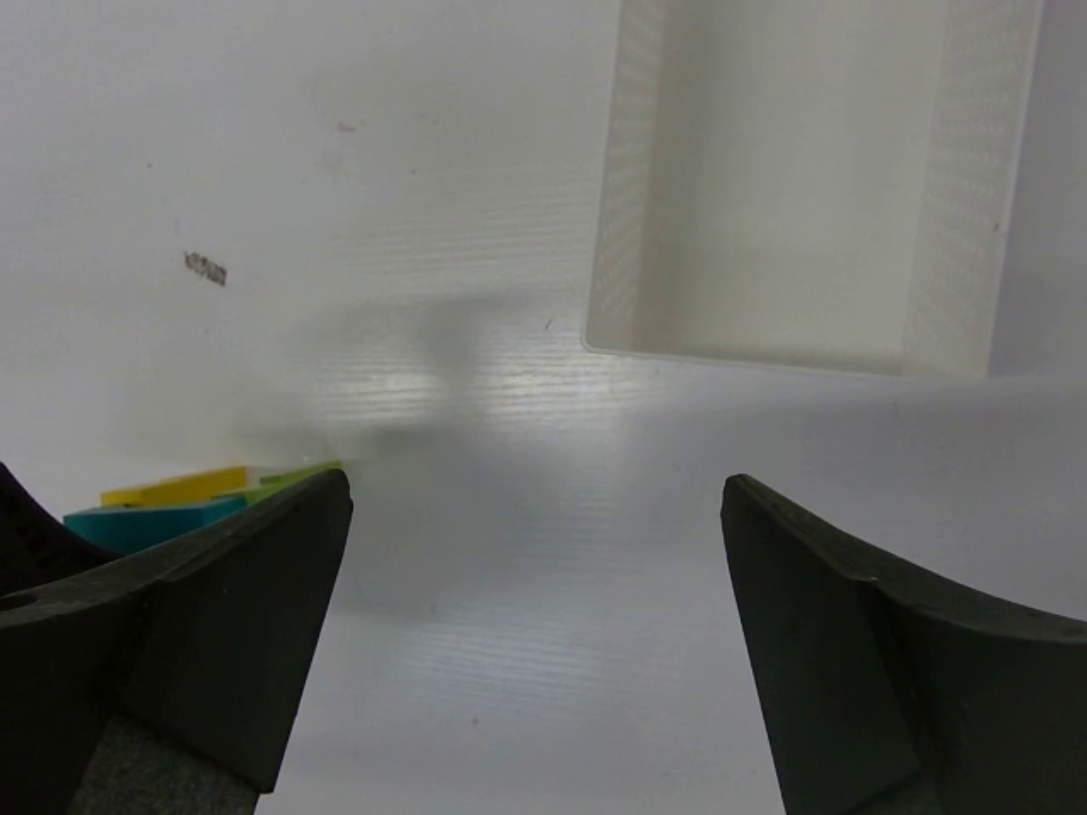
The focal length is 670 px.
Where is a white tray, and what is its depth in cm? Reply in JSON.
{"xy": [812, 153], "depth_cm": 28.8}
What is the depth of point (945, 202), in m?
0.272
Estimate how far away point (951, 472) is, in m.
0.281
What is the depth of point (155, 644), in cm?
7.9
